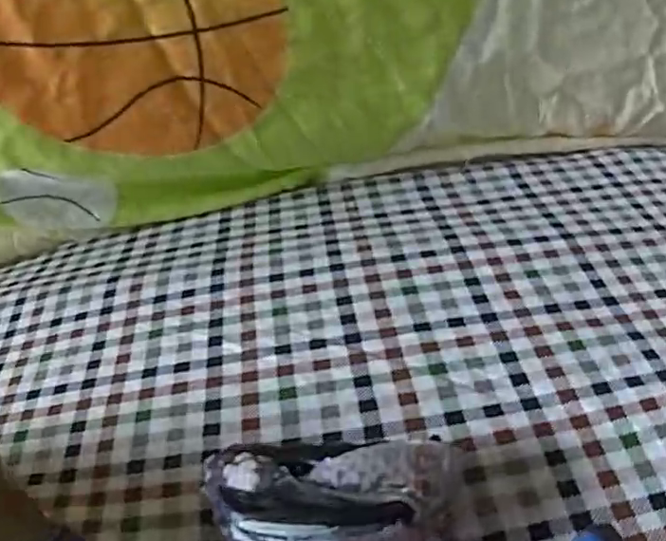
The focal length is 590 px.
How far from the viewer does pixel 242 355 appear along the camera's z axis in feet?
0.744

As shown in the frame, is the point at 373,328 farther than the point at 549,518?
Yes

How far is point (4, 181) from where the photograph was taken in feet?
0.906

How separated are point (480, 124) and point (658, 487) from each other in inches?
8.89

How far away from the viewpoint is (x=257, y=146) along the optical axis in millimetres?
296

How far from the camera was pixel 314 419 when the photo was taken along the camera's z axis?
0.638ft

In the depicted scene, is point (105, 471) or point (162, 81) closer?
point (105, 471)

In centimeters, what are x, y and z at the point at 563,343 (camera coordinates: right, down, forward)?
(8.9, 2.6, 21.1)

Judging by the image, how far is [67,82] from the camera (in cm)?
24.7

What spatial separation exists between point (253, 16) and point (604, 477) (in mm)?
240

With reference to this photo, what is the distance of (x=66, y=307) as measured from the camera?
27.1 centimetres

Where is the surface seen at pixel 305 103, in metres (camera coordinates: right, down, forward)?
(-0.013, -0.085, 0.286)

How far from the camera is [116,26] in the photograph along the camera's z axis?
240 mm

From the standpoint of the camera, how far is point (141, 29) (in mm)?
244

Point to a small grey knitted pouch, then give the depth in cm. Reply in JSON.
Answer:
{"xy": [335, 532], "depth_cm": 12.3}

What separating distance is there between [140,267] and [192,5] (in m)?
0.136

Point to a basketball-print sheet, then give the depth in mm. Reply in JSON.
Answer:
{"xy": [117, 1], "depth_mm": 234}

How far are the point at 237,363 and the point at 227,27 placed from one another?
0.512 ft
